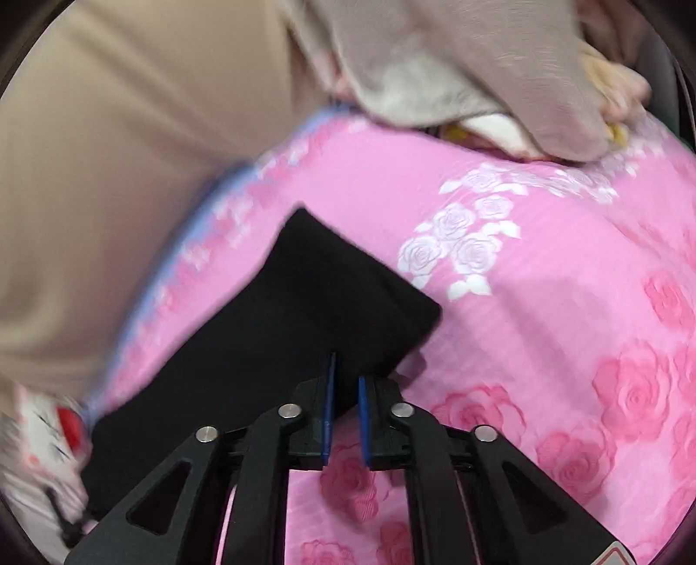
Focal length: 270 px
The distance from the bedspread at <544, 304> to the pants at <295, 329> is 14.0 cm.
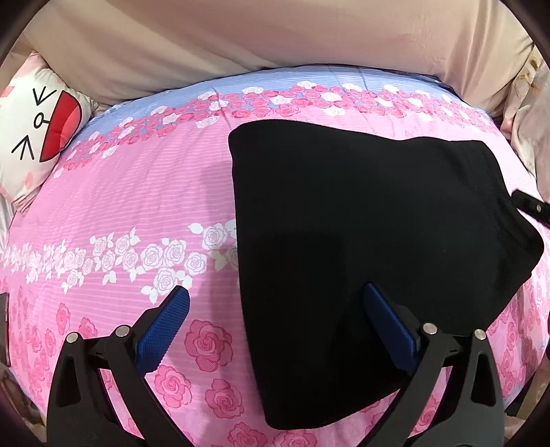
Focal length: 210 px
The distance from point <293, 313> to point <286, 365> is 3.2 cm.
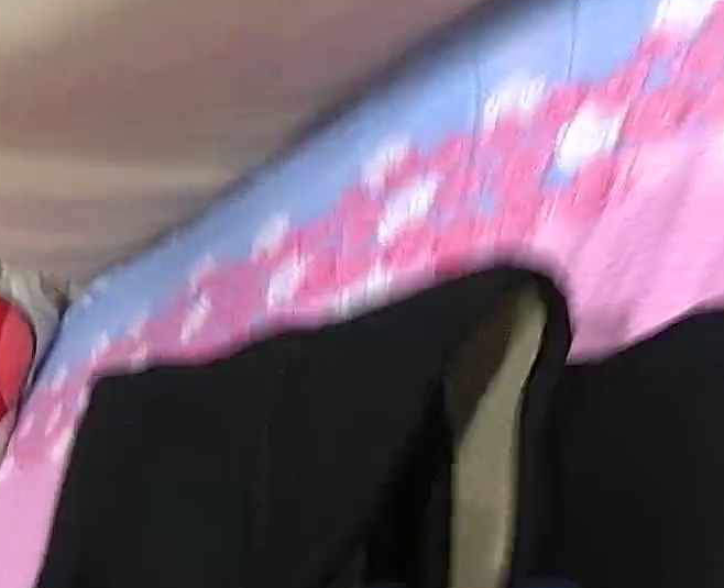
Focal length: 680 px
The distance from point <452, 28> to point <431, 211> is 16.7 cm.
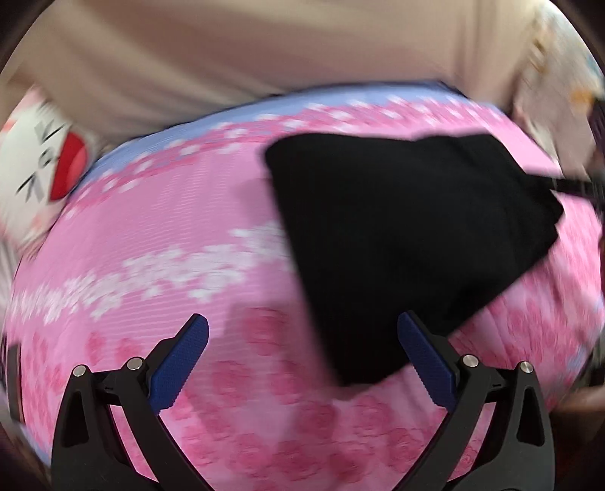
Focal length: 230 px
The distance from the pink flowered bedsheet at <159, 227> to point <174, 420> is 22.6 cm.
